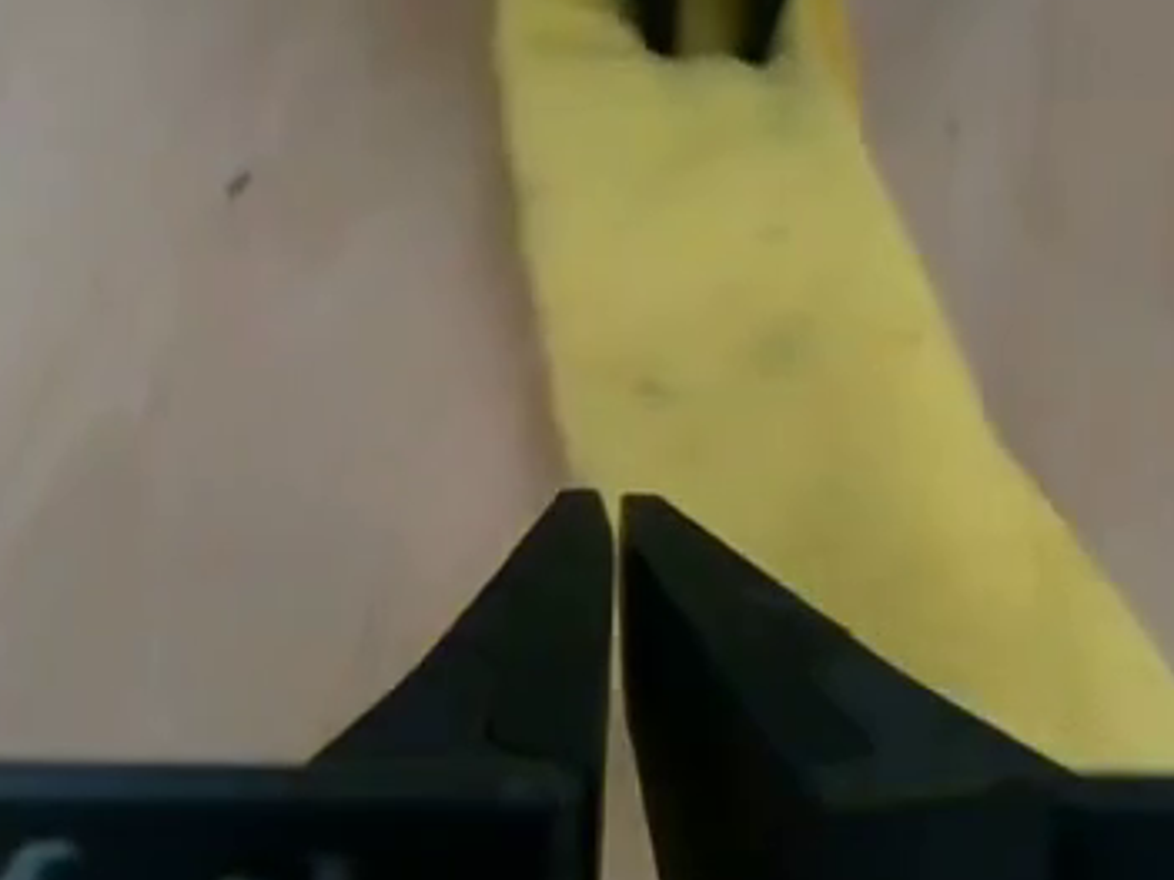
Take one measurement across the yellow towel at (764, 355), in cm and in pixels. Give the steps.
Physical size ≈ 6.7 cm
Opposite edges: (570, 457), (923, 273)
Size in the image = √((923 − 570)² + (457 − 273)²) = 398 px
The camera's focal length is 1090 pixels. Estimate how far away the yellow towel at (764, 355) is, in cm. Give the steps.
Depth = focal length × physical size / size in the image = 1090 × 6.7 / 398 = 18.3 cm
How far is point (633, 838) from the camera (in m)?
0.175
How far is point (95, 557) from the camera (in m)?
0.182
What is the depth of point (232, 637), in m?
0.180
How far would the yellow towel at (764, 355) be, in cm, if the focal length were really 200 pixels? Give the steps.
Depth = focal length × physical size / size in the image = 200 × 6.7 / 398 = 3.4 cm
